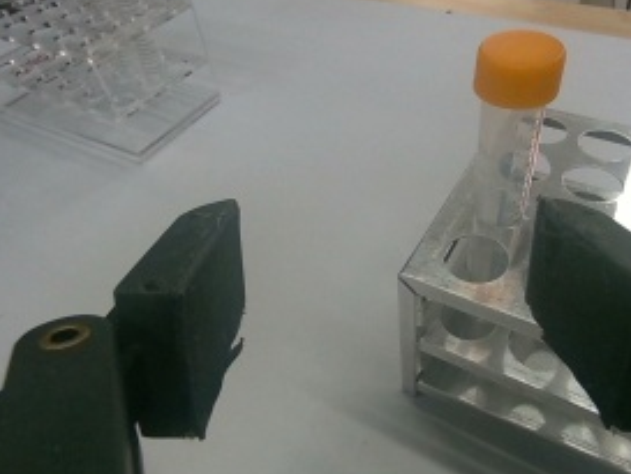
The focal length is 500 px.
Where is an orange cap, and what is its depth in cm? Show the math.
Location: (518, 54)
Endpoints: (477, 69), (562, 69)
Size in pixels = 562 - 477 = 85 px
Actual size: about 2.0 cm
Depth = focal length * actual size / size in pixels = 500 * 2.0 / 85 = 11.8 cm
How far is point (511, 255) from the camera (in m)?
0.148
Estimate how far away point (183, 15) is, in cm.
47.1
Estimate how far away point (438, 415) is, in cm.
19.2
